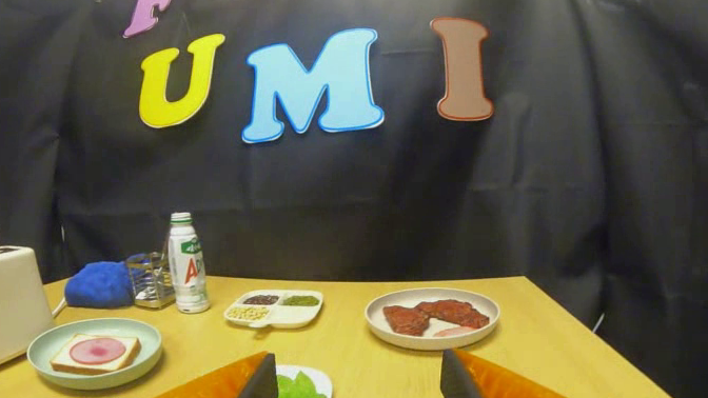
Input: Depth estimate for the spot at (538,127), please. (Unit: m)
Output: 0.726m
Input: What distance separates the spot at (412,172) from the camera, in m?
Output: 0.779m
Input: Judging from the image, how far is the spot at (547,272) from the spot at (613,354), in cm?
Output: 43.7cm
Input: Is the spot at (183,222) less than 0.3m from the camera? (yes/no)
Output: no
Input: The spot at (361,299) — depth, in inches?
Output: 25.5in
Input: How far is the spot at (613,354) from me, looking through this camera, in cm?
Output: 29.6cm
